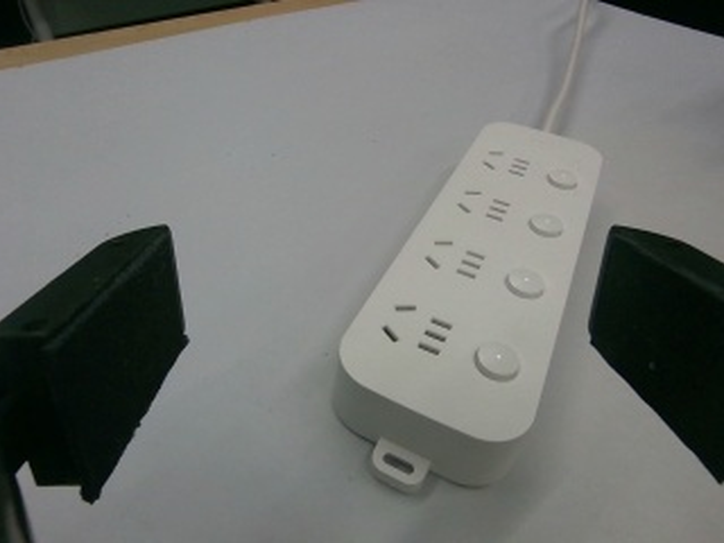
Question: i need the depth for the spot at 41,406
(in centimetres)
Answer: 6.3

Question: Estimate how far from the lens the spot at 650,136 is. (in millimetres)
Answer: 362

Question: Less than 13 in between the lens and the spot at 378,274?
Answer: yes

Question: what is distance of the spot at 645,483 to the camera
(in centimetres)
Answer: 17.3

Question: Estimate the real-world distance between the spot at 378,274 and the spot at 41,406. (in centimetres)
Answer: 18.4

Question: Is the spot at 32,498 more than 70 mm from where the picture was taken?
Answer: yes

